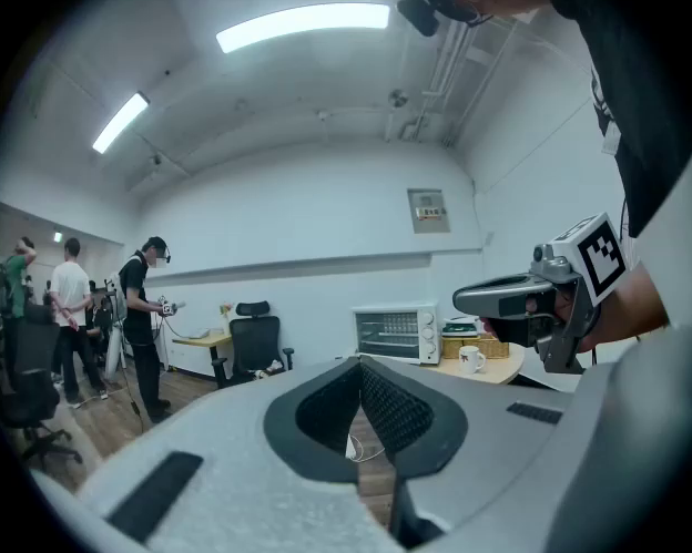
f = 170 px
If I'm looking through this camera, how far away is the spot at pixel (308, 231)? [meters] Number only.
1.72
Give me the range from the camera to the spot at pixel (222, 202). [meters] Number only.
1.81
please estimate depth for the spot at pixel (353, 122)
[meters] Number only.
1.59
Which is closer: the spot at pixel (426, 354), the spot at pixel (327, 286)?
spot at pixel (426, 354)
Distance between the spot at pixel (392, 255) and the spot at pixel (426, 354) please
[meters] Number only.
1.29
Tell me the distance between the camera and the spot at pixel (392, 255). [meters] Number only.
1.78
